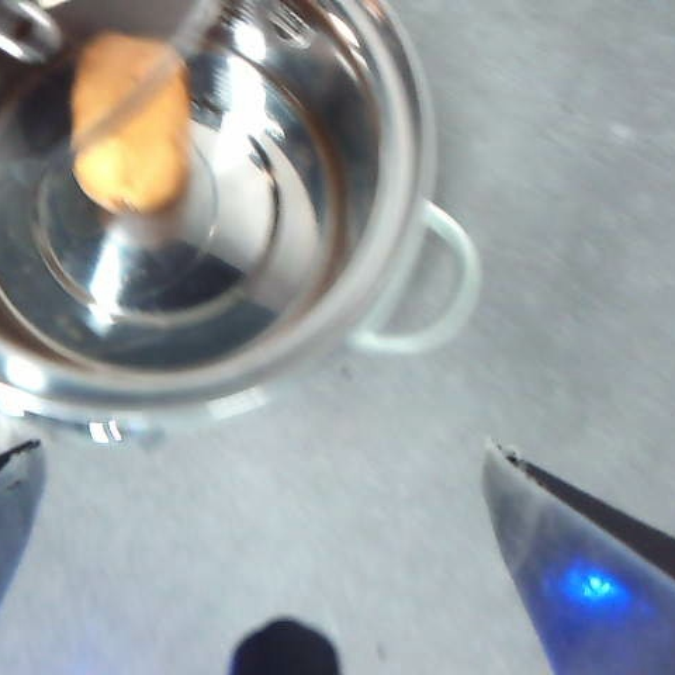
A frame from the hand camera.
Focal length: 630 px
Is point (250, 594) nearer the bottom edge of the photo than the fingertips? yes
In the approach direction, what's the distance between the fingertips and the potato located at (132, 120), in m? 0.17 m
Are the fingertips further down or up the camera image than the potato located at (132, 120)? down
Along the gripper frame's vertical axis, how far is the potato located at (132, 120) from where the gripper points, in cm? up by 6 cm
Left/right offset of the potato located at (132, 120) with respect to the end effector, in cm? left by 6 cm
